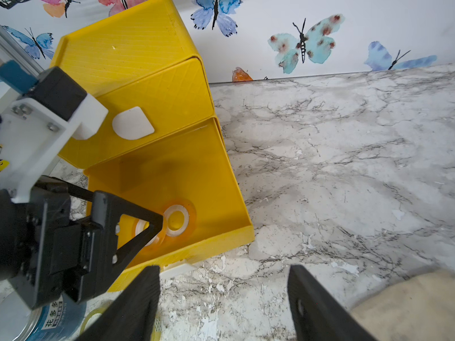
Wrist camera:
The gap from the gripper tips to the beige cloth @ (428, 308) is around 29 cm.
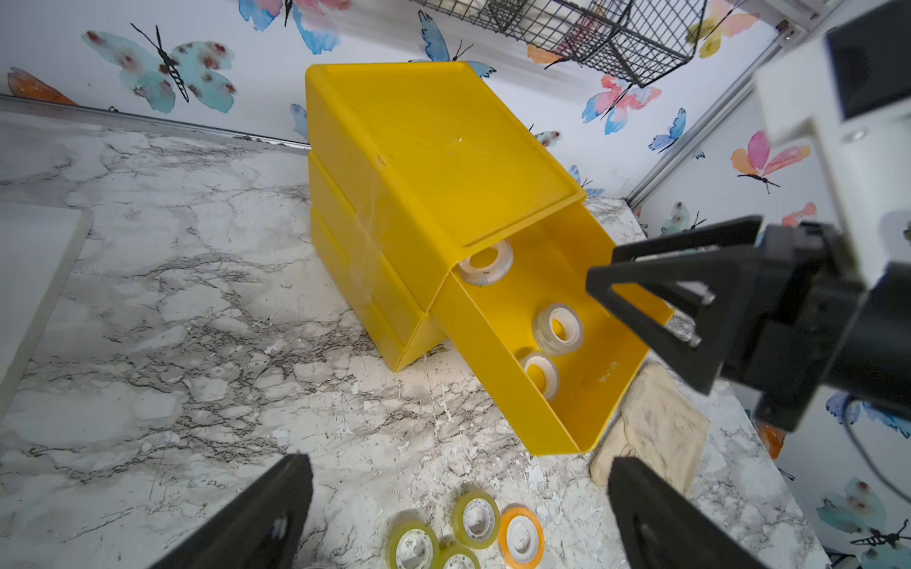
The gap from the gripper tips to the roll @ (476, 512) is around 31 cm.
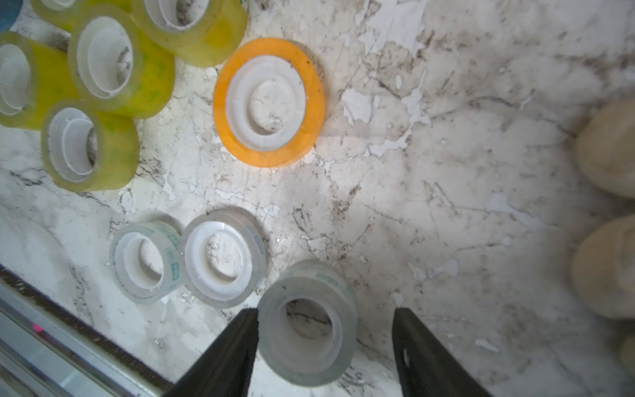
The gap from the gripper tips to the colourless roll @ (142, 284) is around 11 cm.
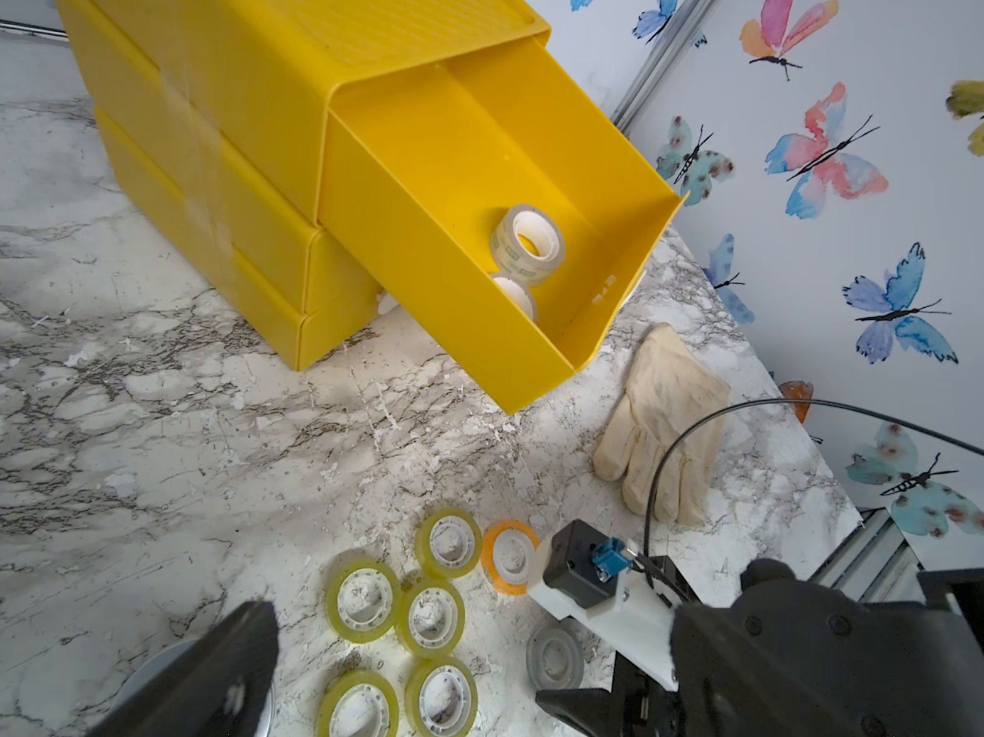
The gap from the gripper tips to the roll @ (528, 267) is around 20 cm.
